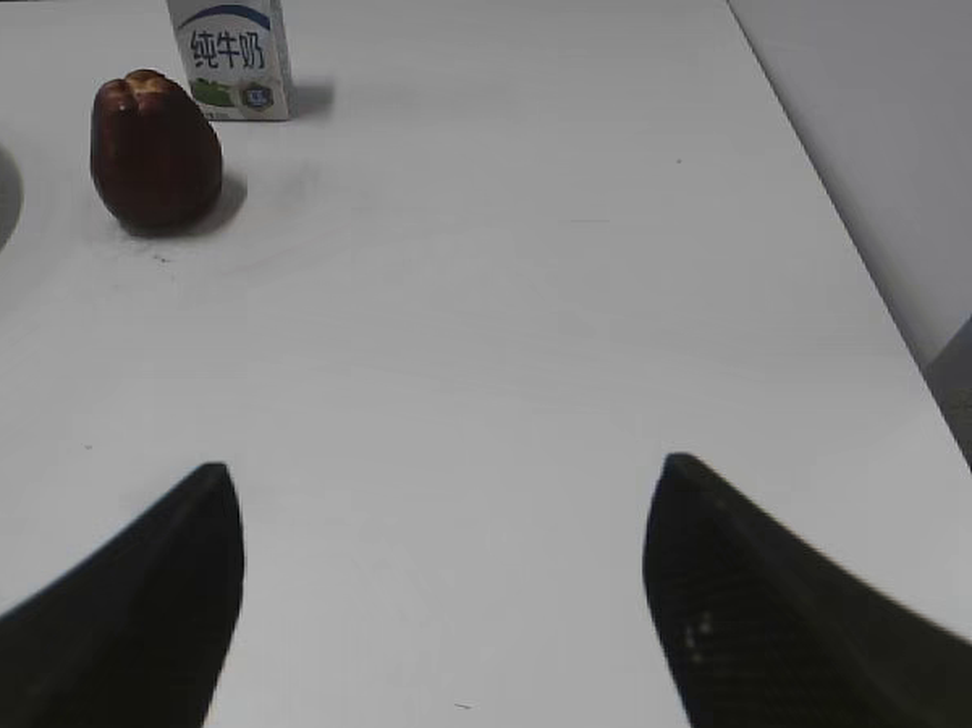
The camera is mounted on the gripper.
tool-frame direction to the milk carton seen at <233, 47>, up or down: Up.
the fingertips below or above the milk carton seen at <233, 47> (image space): Below.
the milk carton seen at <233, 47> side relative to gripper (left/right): Left.
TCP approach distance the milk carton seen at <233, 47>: 388 mm.
